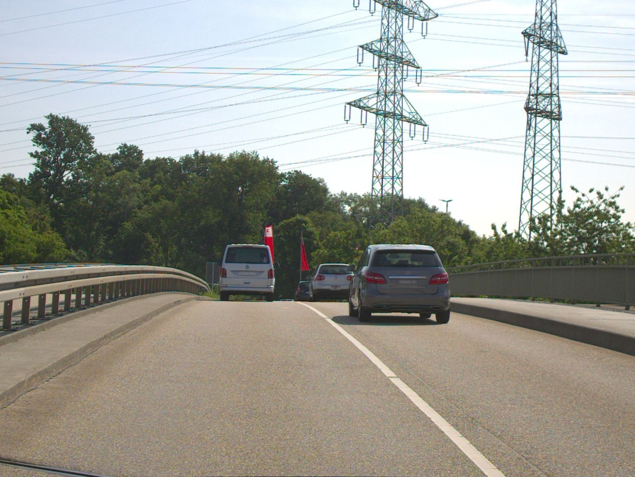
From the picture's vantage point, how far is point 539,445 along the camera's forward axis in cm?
974

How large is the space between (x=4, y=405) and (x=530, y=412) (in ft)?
14.4

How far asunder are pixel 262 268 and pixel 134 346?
91.9 feet

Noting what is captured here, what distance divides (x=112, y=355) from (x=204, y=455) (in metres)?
7.29

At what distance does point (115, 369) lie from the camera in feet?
46.8

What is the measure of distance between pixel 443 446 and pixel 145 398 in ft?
10.7

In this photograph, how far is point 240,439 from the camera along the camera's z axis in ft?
31.4

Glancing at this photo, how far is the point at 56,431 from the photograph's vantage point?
966 centimetres

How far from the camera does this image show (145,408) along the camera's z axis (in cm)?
1113

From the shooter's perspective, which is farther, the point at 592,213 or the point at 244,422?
the point at 592,213

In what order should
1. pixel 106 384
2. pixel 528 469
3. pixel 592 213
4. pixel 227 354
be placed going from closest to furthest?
1. pixel 528 469
2. pixel 106 384
3. pixel 227 354
4. pixel 592 213

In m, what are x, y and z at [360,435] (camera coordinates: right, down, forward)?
(0.32, 1.45, 10.10)

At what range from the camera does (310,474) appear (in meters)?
8.17

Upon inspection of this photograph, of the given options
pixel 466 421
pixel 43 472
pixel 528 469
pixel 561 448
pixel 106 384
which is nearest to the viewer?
pixel 43 472

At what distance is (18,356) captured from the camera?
13975 millimetres

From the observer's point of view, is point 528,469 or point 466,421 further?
point 466,421

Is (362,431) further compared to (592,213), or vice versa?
(592,213)

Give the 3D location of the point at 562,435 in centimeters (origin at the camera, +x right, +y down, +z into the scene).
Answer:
(184, 147, 1027)

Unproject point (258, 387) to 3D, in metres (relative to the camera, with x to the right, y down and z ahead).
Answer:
(-0.56, 1.41, 13.01)

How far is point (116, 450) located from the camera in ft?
29.4

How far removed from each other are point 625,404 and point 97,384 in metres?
4.86

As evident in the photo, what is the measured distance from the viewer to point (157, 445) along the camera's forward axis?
30.2 feet

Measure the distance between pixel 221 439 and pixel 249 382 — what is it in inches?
149
